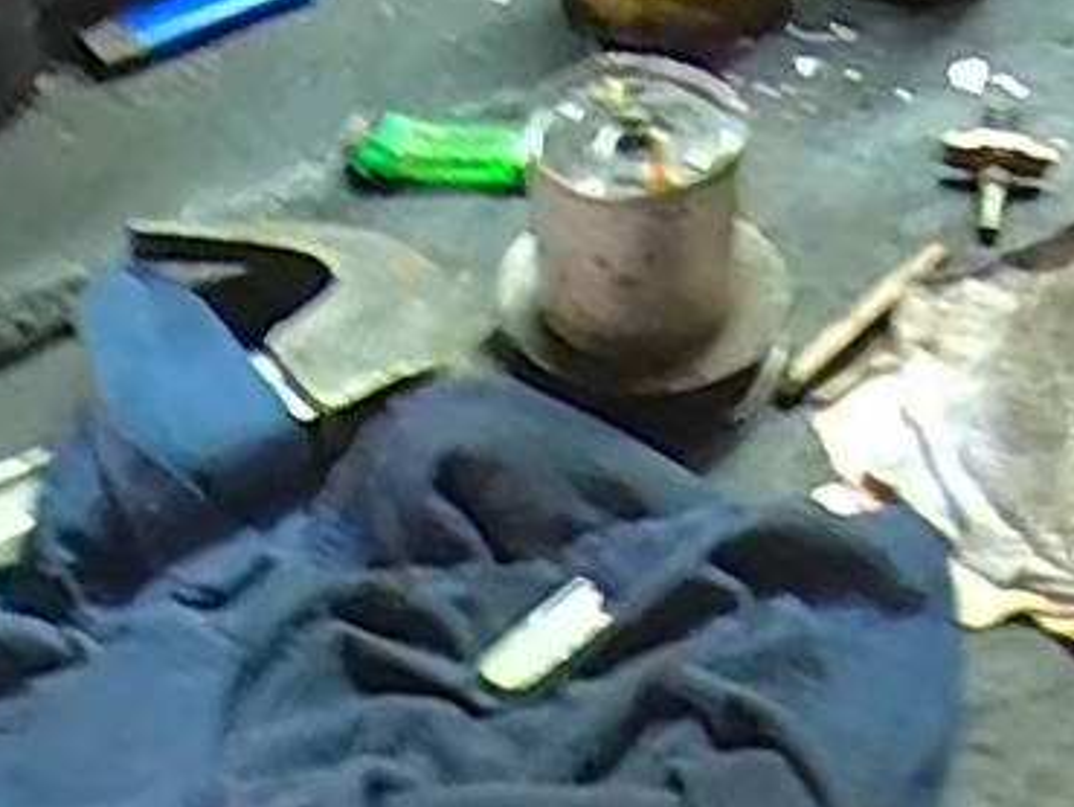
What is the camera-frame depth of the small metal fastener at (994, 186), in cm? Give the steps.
Edges: (939, 160), (1060, 160)
Actual span parallel to the image plane ≈ 3.4 cm
Apparent span = 1060 - 939 = 121 px
Focal length ≈ 1720 px
Distance from the camera = focal length · actual span / apparent span = 1720 · 3.4 / 121 = 48.3 cm
